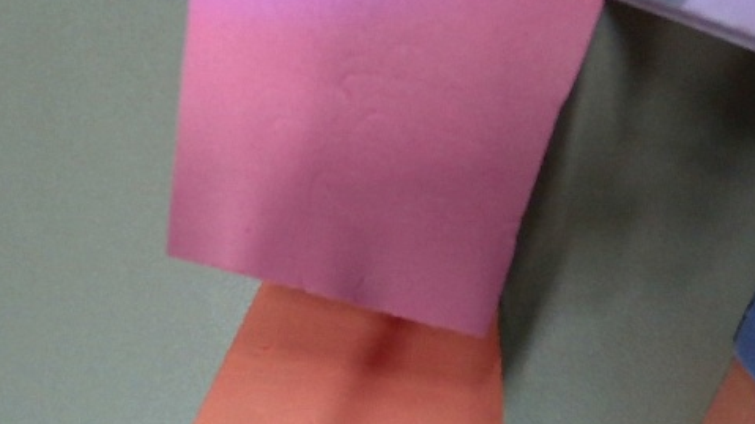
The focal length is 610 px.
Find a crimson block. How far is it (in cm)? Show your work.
Position in the image: (366, 130)
Edge pixels: (182, 69), (540, 165)
Size in the image = √((540 - 182)² + (165 - 69)²) = 371 px
Real size ≈ 5.8 cm
Distance = focal length × real size / size in the image = 610 × 5.8 / 371 = 9.5 cm
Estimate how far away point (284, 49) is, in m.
0.092
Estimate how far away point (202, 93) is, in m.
0.095
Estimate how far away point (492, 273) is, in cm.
10.5
